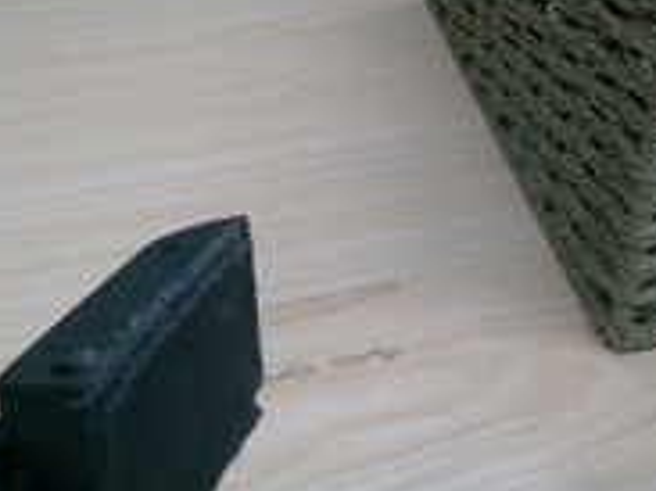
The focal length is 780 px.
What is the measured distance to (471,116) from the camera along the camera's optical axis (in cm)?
31.0

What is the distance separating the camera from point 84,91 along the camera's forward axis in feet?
1.14

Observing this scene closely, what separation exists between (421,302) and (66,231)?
124 millimetres

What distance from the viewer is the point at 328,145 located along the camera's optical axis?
304mm

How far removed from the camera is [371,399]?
0.21 m

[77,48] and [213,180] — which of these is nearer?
[213,180]

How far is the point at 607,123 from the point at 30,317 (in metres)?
0.18

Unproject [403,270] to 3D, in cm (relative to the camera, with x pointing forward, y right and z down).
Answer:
(24.9, 2.5, 0.8)

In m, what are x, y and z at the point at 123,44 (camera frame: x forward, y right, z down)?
(0.377, -0.090, -0.092)

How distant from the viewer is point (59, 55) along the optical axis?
0.37m

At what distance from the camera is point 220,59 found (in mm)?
361

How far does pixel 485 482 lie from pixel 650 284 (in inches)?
2.65

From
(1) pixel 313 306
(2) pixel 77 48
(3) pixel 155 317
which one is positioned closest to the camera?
(3) pixel 155 317

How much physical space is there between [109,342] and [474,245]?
19.0 cm

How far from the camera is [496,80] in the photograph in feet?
0.93

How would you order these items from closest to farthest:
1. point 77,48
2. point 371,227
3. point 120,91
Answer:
point 371,227 → point 120,91 → point 77,48

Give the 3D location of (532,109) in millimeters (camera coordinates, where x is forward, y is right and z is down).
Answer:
(248, 67, -45)

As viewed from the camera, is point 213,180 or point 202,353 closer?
point 202,353

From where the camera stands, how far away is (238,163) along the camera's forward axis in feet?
0.99

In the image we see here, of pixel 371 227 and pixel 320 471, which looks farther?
pixel 371 227

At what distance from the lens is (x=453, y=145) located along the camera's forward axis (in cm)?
29.6

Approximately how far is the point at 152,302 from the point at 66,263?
0.651ft

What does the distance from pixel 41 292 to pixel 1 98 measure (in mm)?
124
